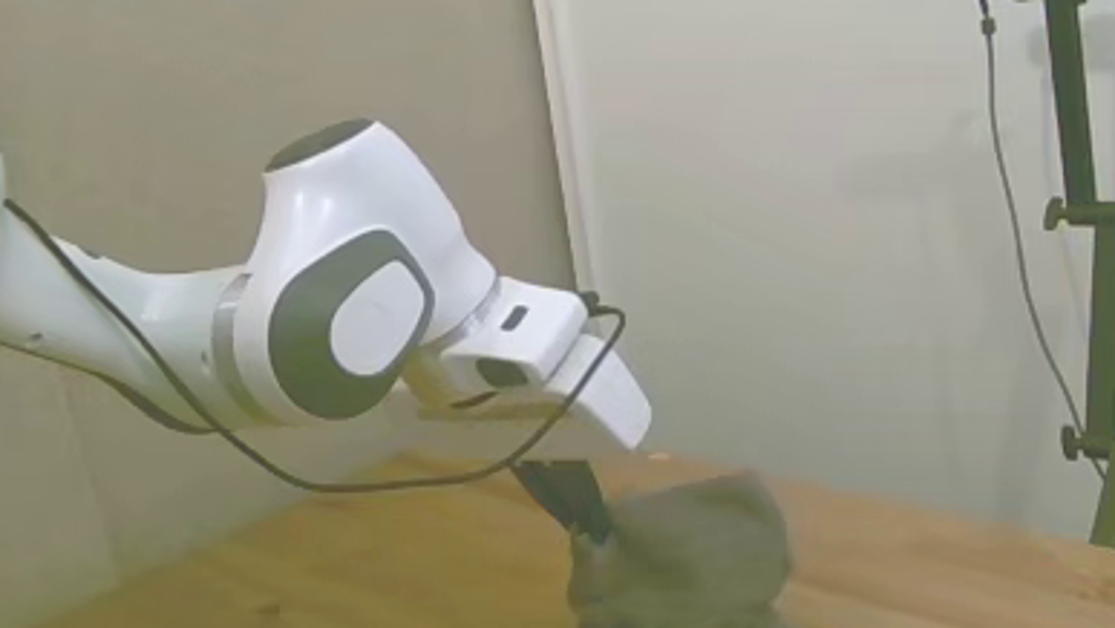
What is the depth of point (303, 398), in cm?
58.7
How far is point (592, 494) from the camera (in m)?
0.800
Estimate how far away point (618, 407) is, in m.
0.697
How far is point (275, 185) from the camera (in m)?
0.629
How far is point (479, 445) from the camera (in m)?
0.773
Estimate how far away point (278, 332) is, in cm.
57.7
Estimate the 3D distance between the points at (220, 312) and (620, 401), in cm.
24.0
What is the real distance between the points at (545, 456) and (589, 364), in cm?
10.5
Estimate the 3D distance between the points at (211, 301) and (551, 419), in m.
0.217
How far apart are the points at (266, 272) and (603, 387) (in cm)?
21.0
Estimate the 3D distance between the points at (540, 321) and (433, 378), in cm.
7.6
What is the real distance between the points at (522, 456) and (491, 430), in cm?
3.4
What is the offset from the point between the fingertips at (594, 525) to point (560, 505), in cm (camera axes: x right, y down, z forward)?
-2.3, -1.9, -2.2
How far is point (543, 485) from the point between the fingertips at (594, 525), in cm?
5.8
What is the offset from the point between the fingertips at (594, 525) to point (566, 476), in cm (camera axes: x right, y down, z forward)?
-1.7, -4.4, -5.1
